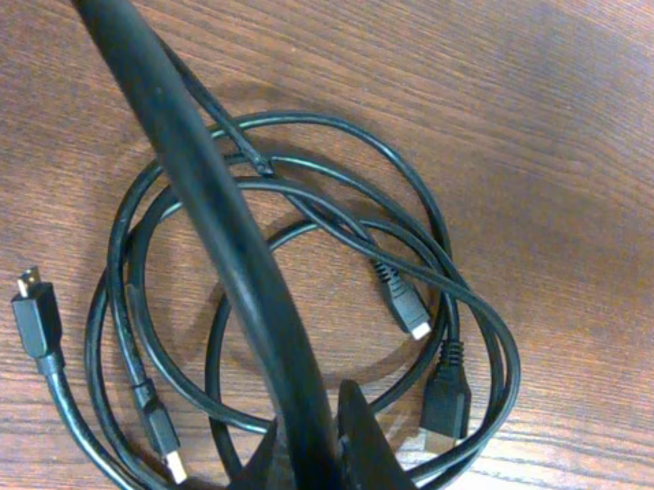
### Given the spot at (x=449, y=336) and the spot at (x=163, y=425), return the one farther from the camera.
A. the spot at (x=449, y=336)
B. the spot at (x=163, y=425)
A

### Give me the direct distance from the spot at (x=246, y=30) to the spot at (x=163, y=425).
A. 10.2 centimeters
B. 17.4 centimeters
B

### From the camera, how far is the spot at (x=600, y=235)?
A. 15.8 centimeters
B. 25.6 centimeters
B

### distance from the spot at (x=258, y=38) to the spot at (x=600, y=235)?
A. 50.7 centimeters
B. 14.3 centimeters
C. 21.8 centimeters
D. 33.3 centimeters
C

